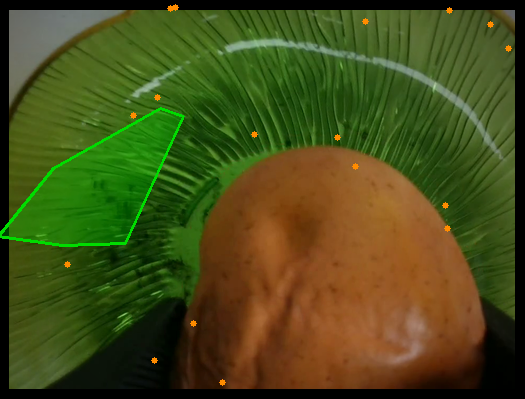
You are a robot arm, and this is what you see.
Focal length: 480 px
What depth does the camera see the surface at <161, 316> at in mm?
105 mm
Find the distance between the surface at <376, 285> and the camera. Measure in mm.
84 mm
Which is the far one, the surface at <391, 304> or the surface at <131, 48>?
The surface at <131, 48>
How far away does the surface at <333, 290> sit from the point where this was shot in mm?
84 mm
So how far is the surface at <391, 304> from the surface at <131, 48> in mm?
183 mm
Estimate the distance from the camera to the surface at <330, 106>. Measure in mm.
223 mm
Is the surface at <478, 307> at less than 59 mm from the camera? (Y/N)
N
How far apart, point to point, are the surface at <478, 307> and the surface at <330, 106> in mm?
146 mm
